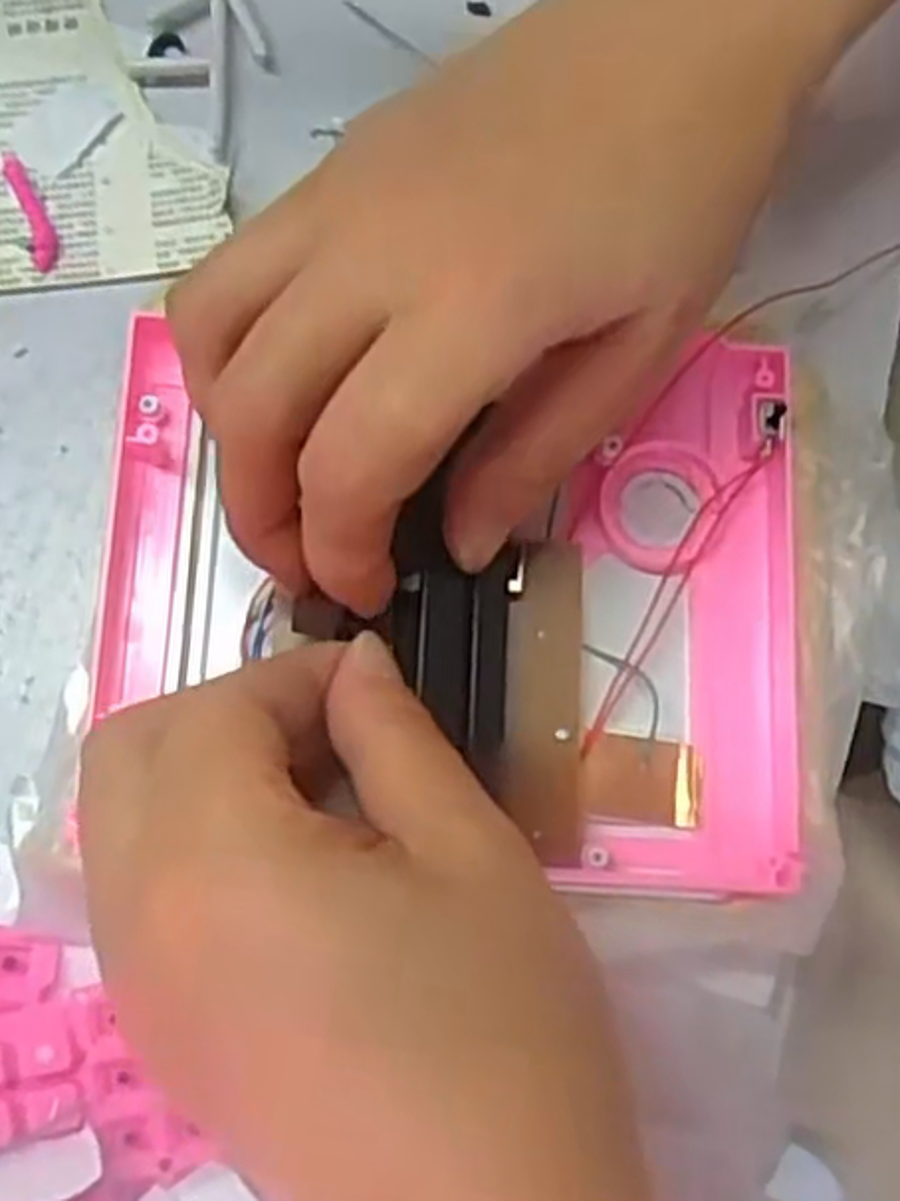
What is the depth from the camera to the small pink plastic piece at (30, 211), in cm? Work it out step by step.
Opposite edges: (8, 152), (49, 272)
True size parallel to the image plane ~ 3.6 cm
Size in pixels = sqrt((49 - 8)**2 + (272 - 152)**2) = 127 px
Focal length ~ 1230 px
Depth = focal length * true size / size in pixels = 1230 * 3.6 / 127 = 34.9 cm
